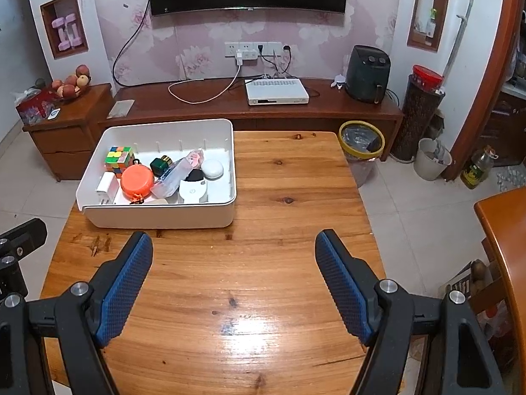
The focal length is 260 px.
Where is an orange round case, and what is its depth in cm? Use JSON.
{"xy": [137, 180], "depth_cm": 51.7}
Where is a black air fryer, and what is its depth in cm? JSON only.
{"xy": [368, 73], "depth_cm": 120.7}
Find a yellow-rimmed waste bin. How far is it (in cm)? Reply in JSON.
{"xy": [362, 140], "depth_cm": 125.0}
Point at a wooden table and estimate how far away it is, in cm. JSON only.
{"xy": [231, 288], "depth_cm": 39.5}
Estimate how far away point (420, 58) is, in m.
1.260
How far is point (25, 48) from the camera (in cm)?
185.8
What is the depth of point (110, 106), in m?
1.398
